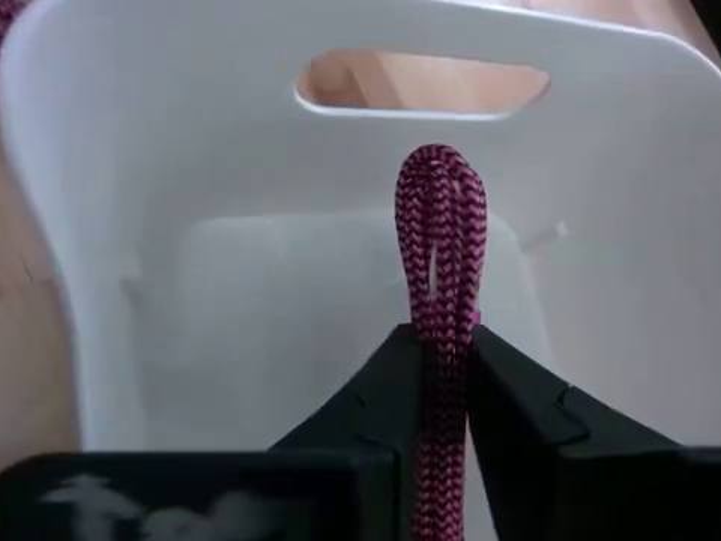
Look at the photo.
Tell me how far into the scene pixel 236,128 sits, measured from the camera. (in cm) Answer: 9.9 cm.
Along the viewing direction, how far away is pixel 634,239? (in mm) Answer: 128 mm.
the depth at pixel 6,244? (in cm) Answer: 12.4 cm.
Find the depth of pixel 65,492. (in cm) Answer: 3.7 cm.
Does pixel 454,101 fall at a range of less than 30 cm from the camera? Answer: Yes.
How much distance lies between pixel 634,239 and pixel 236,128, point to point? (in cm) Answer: 10.5 cm.
